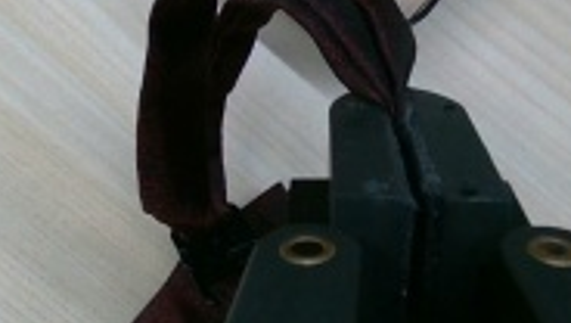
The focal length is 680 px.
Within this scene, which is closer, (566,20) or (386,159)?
(386,159)

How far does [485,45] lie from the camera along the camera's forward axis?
22.9cm

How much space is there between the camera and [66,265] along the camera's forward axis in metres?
0.196

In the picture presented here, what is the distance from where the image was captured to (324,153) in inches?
8.40

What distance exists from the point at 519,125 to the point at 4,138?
0.163m

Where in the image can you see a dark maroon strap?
[209, 94]

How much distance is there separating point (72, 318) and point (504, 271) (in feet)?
0.493

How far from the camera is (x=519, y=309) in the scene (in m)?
0.067

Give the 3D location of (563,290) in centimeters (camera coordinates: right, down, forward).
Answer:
(2.7, 1.3, 6.5)

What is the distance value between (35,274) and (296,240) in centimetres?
14.0

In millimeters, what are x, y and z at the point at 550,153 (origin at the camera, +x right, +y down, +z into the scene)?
(91, -3, 225)

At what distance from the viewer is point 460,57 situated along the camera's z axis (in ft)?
0.744

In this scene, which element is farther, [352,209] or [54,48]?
[54,48]

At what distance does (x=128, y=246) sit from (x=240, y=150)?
0.140 feet

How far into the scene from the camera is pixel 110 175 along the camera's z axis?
202 millimetres

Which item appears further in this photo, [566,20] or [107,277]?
[566,20]

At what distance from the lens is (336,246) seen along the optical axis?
0.073m

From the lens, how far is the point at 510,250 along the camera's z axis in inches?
2.85
